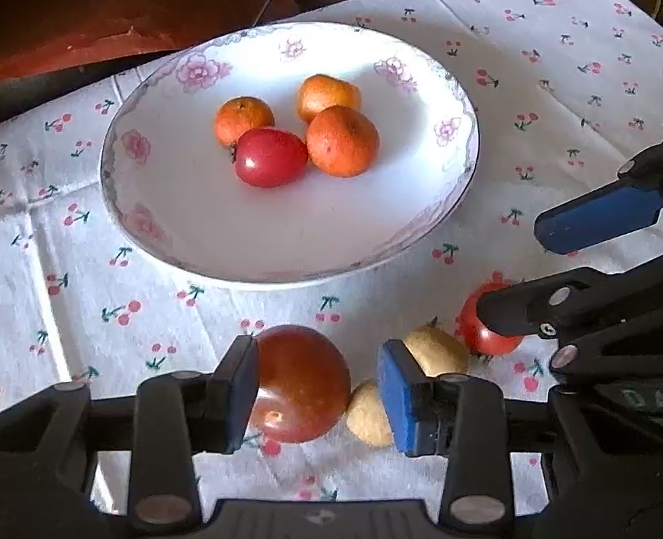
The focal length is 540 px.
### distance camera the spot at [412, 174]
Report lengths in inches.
10.1 inches.

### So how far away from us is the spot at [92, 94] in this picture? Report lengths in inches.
12.1 inches.

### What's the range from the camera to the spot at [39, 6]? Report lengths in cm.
29.9 centimetres.

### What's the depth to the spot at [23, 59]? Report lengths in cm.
28.5 centimetres.

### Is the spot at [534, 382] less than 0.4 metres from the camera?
Yes.

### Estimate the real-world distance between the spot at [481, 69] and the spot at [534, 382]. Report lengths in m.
0.204 metres.

